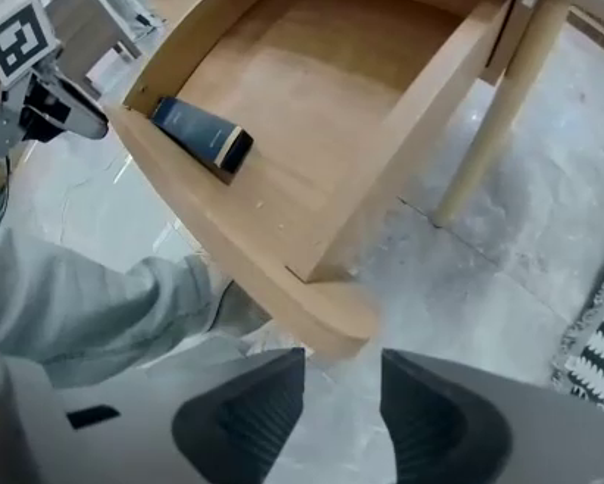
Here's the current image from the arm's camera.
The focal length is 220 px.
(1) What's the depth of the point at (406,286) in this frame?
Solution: approx. 16.3 inches
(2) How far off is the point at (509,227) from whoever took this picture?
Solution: approx. 14.8 inches
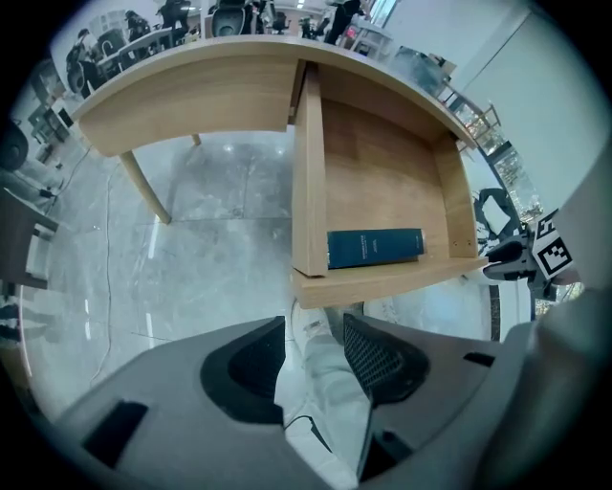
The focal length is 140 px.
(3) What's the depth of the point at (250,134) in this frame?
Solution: approx. 22.4 inches
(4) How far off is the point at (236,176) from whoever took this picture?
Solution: approx. 19.5 inches
